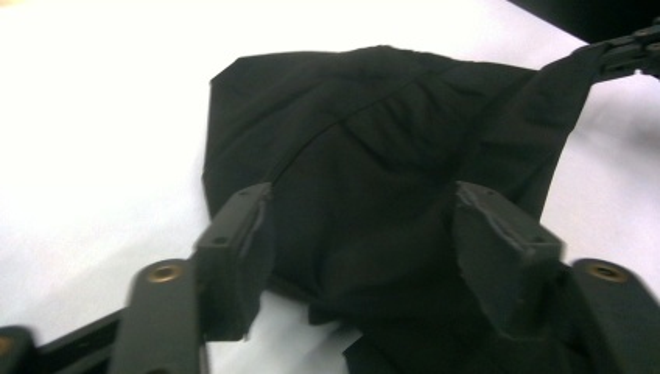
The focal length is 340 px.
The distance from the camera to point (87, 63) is 0.228 meters.
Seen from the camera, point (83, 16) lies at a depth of 0.259 meters.
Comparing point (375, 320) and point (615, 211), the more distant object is point (615, 211).
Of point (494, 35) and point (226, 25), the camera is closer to point (226, 25).
